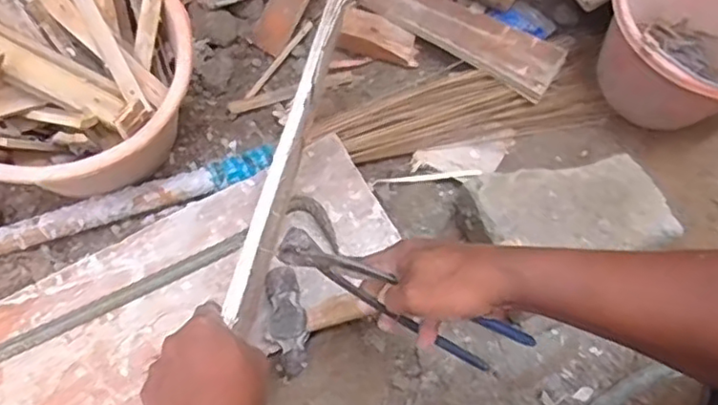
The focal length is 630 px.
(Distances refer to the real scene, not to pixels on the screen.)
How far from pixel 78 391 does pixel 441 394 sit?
39.4cm

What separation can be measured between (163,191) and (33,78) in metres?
0.215

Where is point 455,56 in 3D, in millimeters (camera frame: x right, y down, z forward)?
(141, -211, 913)

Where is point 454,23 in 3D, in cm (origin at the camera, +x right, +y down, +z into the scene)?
(13.9, -26.0, 91.4)

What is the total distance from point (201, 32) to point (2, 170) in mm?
391

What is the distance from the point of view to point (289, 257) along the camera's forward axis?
0.518m

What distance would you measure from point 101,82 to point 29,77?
2.63 inches

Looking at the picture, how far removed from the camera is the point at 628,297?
391 mm

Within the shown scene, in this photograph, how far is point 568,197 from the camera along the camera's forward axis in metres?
0.719

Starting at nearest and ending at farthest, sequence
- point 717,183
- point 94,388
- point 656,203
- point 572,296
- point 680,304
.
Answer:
point 680,304 → point 572,296 → point 94,388 → point 656,203 → point 717,183

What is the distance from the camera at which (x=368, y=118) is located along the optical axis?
829 mm

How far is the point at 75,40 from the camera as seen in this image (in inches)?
25.42

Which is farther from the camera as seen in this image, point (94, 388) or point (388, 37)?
point (388, 37)

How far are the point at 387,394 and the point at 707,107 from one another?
0.508 meters

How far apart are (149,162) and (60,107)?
0.192 m

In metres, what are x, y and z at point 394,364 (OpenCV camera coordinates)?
(0.041, 0.187, 0.729)

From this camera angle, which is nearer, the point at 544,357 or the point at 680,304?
the point at 680,304

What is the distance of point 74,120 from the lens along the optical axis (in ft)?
2.071

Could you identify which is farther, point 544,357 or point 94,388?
point 544,357

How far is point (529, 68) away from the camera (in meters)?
0.873

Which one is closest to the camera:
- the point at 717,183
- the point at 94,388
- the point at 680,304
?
the point at 680,304

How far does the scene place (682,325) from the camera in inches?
14.65

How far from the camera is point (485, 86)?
881 mm
